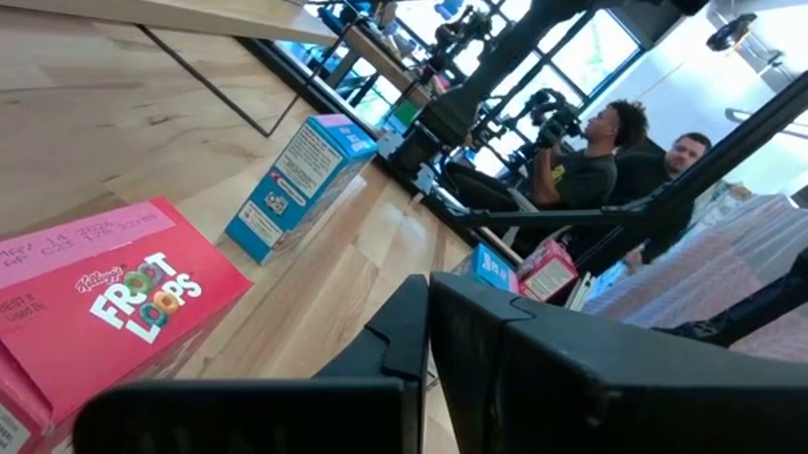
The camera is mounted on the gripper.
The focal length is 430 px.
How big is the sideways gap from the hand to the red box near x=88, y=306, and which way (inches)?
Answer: 3 to the left
